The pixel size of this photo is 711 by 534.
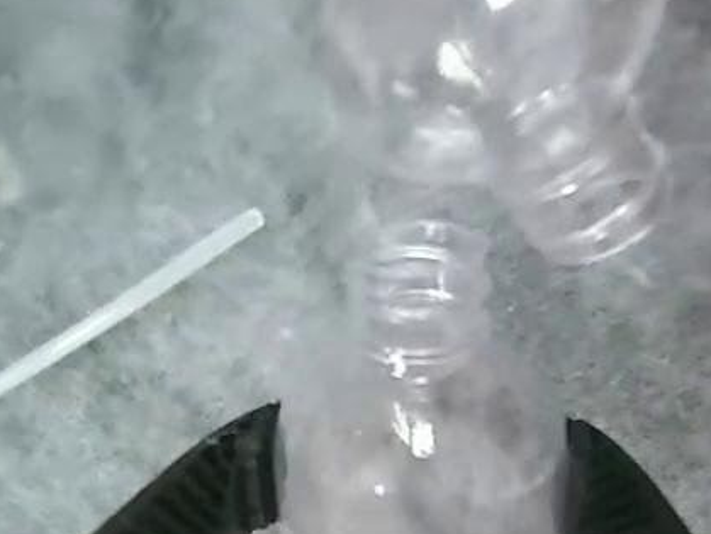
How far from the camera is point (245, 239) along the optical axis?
0.420ft

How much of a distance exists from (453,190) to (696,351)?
0.053 m

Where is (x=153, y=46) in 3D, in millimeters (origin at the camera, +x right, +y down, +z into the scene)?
(-29, -32, 115)

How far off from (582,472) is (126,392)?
8.2cm

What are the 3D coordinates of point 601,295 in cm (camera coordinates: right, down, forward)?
(4.1, 0.5, 12.9)

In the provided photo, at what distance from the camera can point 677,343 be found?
0.133 m

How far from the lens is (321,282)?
0.424 ft

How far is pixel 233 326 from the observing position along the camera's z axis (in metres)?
0.136

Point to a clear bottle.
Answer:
(416, 329)

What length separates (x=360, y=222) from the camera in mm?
124

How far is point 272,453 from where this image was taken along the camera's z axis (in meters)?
0.120

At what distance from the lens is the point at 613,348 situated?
5.26 inches

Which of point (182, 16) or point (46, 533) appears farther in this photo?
point (46, 533)

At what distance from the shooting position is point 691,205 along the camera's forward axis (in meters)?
0.122

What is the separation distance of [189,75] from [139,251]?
0.103 ft

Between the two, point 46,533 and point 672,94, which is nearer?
point 672,94

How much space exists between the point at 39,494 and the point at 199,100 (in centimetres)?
9.1
